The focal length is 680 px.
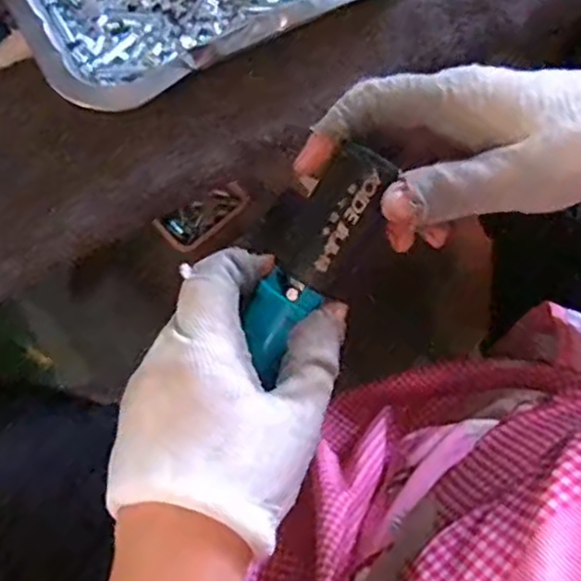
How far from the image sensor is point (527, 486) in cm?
28.5

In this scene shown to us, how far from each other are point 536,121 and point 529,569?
164 millimetres

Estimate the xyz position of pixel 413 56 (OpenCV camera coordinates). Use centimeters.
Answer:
(7.6, -14.5, 40.7)

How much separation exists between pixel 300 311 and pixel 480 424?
0.821 ft

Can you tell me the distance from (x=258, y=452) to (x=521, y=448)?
0.19m

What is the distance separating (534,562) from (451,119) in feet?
0.55

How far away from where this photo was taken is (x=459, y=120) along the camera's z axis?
0.894 ft

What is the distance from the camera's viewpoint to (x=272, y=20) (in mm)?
349

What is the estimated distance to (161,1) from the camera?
364 millimetres

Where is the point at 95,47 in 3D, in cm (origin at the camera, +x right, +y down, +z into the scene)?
(-10.3, -12.9, 35.2)

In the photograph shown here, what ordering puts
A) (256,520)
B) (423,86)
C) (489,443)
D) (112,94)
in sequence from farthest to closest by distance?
(489,443) → (112,94) → (423,86) → (256,520)

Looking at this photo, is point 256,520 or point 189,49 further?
point 189,49

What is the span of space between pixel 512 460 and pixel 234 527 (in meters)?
0.19

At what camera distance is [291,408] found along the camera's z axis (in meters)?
0.26

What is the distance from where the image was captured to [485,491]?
13.95 inches

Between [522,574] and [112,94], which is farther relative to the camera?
[112,94]

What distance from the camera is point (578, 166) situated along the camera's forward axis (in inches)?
10.29

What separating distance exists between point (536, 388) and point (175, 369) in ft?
1.17

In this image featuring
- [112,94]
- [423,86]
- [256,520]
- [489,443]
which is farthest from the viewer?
[489,443]

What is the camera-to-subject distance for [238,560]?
245 millimetres

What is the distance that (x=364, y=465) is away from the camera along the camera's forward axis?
0.49 meters

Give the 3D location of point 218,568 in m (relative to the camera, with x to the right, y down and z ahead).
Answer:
(-0.024, 0.094, 0.244)

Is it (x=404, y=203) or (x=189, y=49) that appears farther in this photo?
(x=189, y=49)
